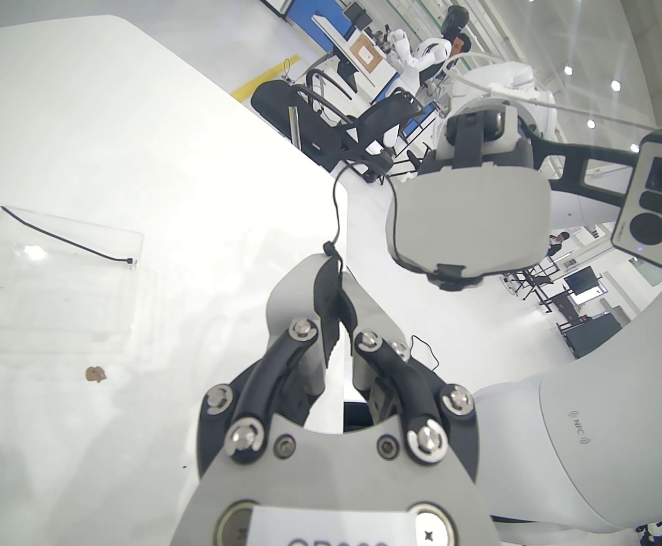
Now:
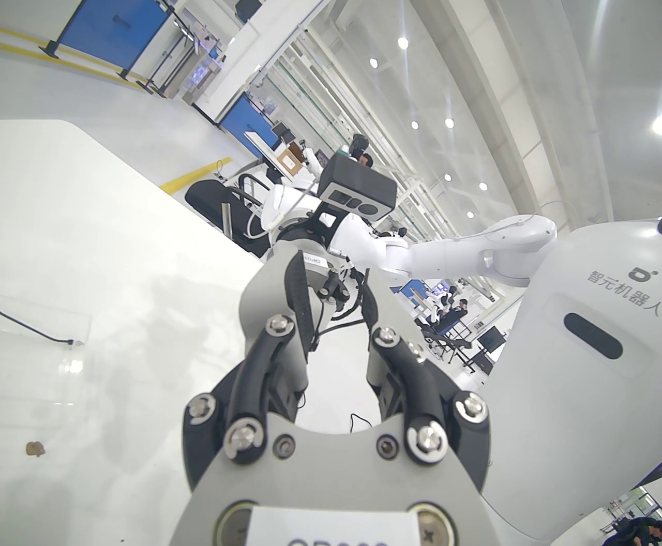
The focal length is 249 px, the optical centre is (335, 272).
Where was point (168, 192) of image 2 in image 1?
[239, 98]
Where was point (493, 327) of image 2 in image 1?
[588, 267]
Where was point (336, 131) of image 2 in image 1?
[423, 9]
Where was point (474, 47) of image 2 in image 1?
out of view
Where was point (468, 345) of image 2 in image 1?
[551, 283]
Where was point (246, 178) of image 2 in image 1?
[315, 75]
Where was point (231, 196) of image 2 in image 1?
[298, 97]
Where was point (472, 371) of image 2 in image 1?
[549, 311]
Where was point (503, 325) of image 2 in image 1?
[600, 266]
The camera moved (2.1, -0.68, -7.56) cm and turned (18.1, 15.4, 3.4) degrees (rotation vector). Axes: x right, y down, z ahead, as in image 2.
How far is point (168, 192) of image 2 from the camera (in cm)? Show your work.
Same point in image 1: (239, 98)
Lens distortion: too large to triangulate
Depth by eye ≈ 210.8 cm
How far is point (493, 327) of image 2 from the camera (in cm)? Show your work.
Same point in image 1: (588, 267)
Lens distortion: too large to triangulate
Depth by eye ≈ 572.9 cm
